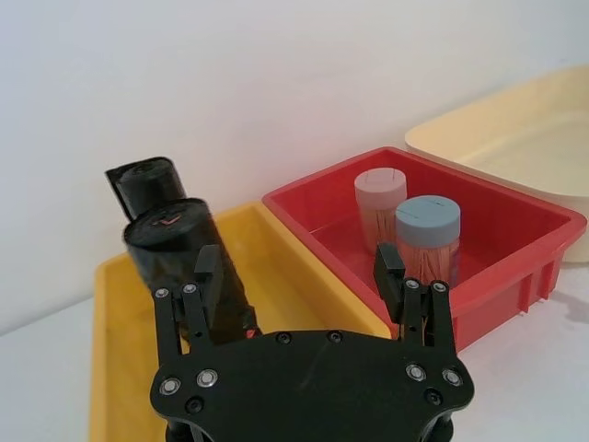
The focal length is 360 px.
How far into the scene is the garbage bag seen at 176,253, counting from the camera?
18.0 cm

Which one is closer to the lens, pixel 278,247 or pixel 503,126, in this image?
Pixel 278,247

Estimate how far from the lens pixel 400,91 is.
52.4 cm

As seen in the photo, which lies farther from the camera: pixel 245,424 or pixel 368,261?
Pixel 368,261

